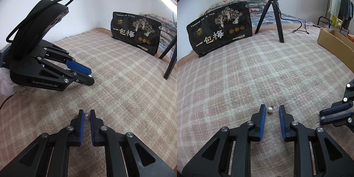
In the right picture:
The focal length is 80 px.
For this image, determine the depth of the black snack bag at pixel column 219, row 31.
Approx. 0.204 m.
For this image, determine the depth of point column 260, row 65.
Approx. 0.174 m.
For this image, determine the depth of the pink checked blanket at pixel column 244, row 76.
Approx. 0.161 m.
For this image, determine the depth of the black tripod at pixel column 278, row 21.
Approx. 0.207 m.
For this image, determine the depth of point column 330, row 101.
Approx. 0.120 m.
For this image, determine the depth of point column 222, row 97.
Approx. 0.137 m.
